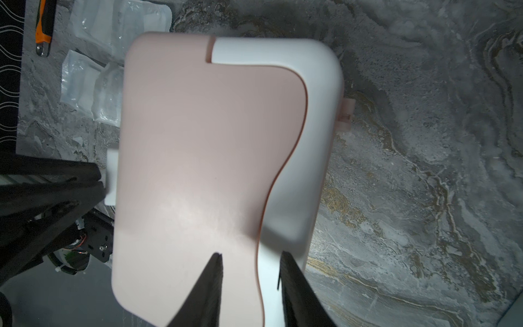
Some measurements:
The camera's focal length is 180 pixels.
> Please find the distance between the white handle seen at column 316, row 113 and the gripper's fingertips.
Approx. 0.08 metres.
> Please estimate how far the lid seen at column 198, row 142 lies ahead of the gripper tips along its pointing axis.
Approx. 0.05 metres.
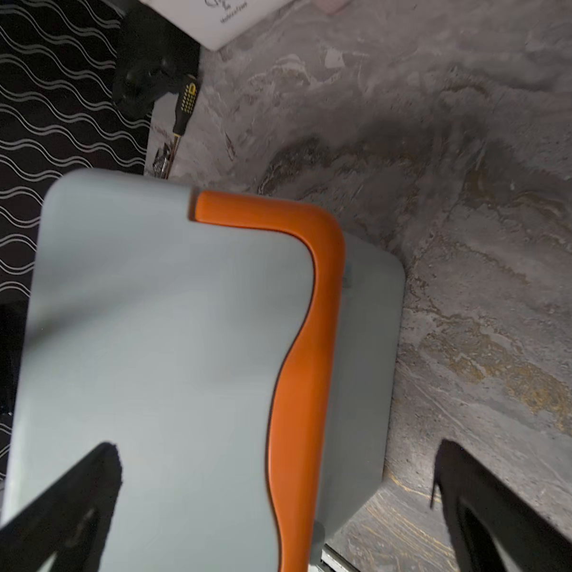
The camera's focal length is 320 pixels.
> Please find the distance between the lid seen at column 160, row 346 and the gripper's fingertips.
Approx. 0.08 metres.
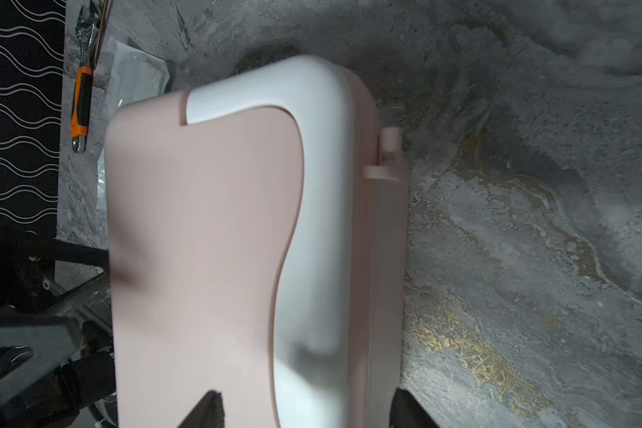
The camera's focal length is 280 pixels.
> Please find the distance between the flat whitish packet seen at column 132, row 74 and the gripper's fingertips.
Approx. 0.45 metres.
